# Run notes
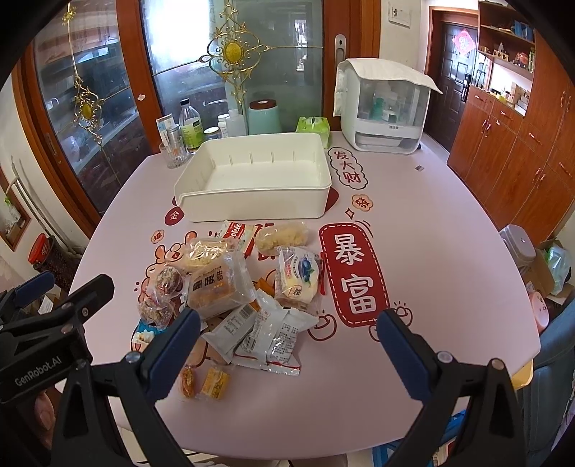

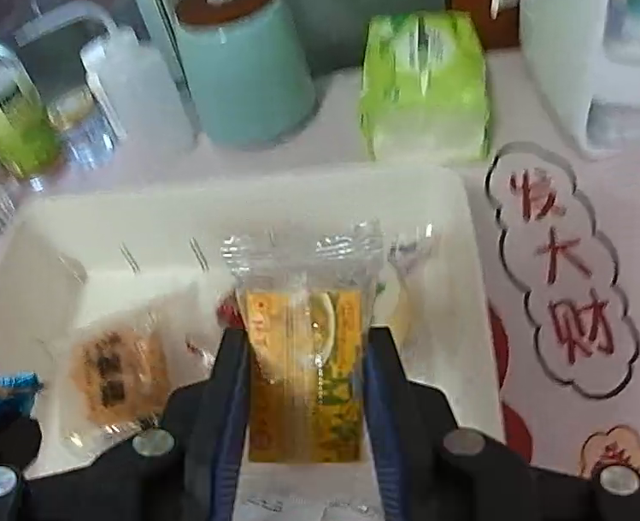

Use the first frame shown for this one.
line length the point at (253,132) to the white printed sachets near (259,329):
24.4 in
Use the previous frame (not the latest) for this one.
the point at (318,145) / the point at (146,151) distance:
77.1 in
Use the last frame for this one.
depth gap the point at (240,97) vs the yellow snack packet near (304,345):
12.1 in
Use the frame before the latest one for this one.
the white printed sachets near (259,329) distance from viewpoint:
10.0 in
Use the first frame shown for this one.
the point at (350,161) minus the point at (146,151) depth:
-41.9 in
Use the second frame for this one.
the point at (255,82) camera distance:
16.3 in
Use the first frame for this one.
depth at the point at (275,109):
23.2 in
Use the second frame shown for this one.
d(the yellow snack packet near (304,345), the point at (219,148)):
15.4 in
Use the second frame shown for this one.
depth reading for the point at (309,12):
19.5 in
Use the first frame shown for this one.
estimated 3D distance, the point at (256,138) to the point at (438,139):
118.1 in
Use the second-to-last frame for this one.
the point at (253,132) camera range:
25.3 in
